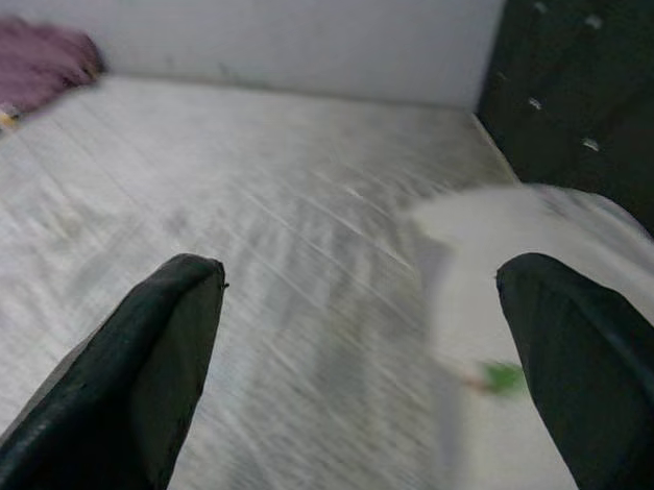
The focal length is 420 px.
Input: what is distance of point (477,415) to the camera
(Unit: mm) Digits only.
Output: 379
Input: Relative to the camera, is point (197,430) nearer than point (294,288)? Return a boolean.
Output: True
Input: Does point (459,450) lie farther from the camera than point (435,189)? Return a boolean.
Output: False
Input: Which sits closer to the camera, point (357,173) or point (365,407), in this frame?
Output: point (365,407)
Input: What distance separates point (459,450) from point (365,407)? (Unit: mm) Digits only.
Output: 152
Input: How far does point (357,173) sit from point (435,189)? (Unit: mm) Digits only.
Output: 180
